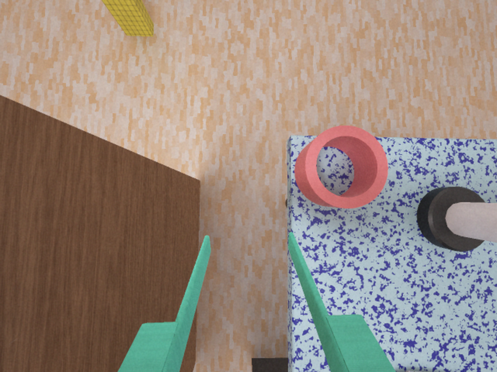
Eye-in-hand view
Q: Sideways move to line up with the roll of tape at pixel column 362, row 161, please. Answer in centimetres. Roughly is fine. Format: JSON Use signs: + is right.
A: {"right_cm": 16}
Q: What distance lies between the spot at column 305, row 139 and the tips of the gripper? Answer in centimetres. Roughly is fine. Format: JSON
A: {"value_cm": 20}
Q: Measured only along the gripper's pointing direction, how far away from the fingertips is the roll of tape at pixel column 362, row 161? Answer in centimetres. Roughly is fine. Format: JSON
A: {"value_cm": 14}
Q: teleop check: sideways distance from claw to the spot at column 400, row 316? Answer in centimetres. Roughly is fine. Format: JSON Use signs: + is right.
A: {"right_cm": 22}
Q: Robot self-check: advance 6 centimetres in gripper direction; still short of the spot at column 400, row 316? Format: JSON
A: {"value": true}
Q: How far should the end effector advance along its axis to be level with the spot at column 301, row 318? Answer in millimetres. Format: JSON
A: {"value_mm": 80}
